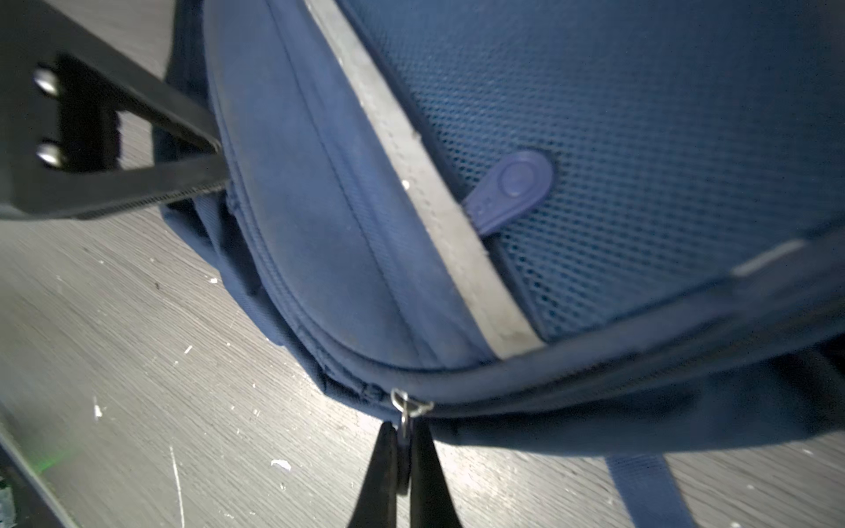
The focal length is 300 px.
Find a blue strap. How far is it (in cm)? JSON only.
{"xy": [655, 504], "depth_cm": 13.4}
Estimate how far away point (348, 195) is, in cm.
9.4
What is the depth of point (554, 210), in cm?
7.1
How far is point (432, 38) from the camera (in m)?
0.09
